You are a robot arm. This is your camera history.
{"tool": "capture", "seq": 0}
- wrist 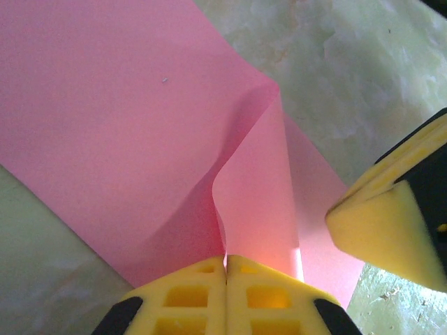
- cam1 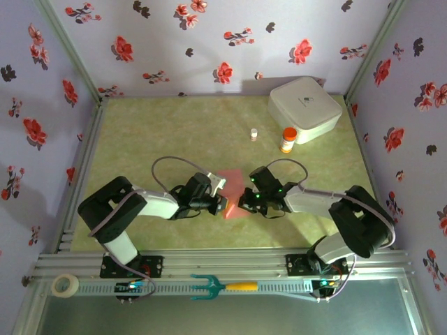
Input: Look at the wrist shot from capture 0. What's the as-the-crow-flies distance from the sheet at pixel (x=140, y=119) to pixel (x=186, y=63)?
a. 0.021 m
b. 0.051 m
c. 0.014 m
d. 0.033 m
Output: d.
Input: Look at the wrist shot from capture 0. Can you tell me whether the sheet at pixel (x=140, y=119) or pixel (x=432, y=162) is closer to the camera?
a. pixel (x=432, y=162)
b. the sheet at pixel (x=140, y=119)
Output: a.
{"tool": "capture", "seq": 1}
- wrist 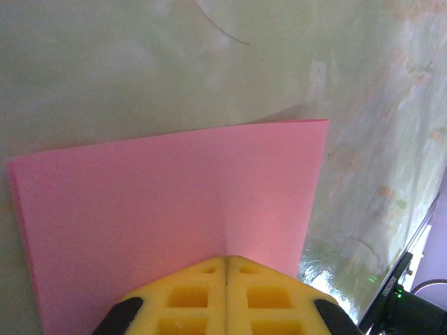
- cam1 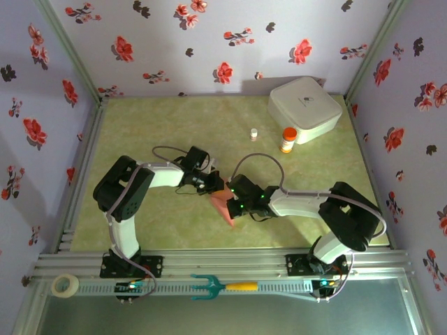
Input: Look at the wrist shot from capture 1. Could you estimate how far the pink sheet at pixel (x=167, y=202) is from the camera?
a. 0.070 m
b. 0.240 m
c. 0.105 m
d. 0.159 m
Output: a.
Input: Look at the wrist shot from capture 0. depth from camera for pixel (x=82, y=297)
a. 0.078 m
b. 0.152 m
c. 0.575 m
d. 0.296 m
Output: a.
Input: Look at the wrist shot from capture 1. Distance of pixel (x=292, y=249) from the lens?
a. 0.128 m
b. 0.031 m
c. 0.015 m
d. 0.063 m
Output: a.
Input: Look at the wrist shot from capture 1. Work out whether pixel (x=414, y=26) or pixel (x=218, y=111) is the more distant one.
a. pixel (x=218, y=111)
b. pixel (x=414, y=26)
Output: b.
